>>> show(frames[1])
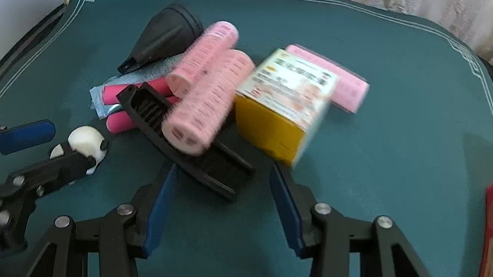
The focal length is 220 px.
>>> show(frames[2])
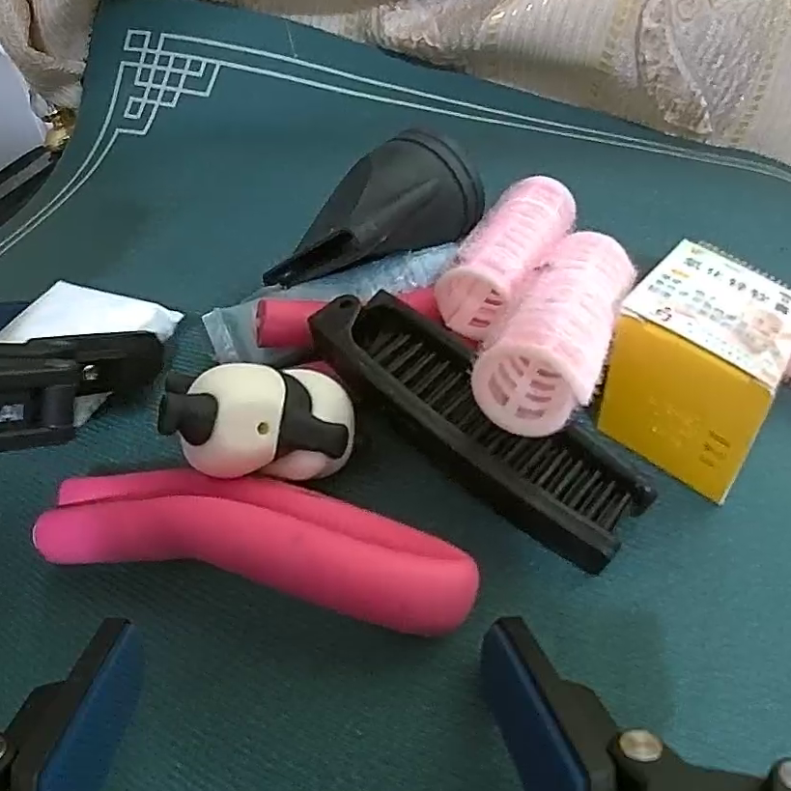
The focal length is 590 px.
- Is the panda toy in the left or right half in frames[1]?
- left
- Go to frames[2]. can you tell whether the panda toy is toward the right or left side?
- left
